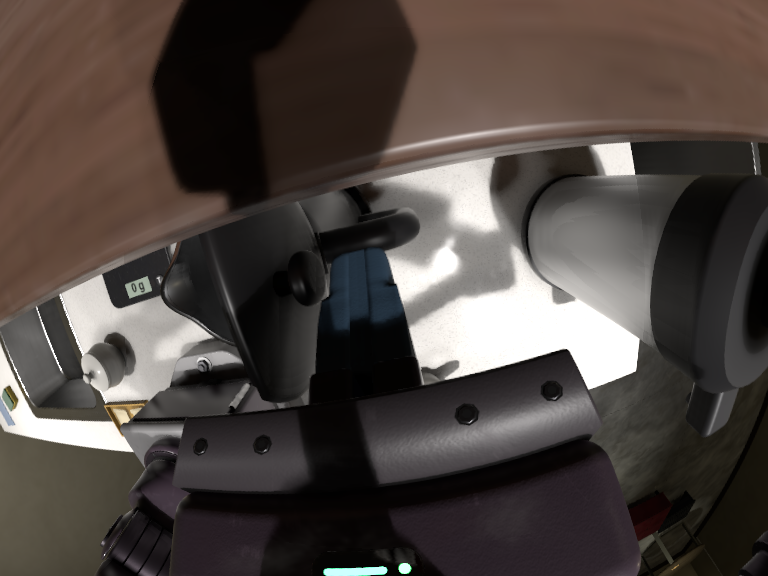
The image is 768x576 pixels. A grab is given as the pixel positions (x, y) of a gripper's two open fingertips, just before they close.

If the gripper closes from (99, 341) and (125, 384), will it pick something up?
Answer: No

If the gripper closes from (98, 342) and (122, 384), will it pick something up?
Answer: No

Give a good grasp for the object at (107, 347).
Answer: [[85, 349], [111, 391]]

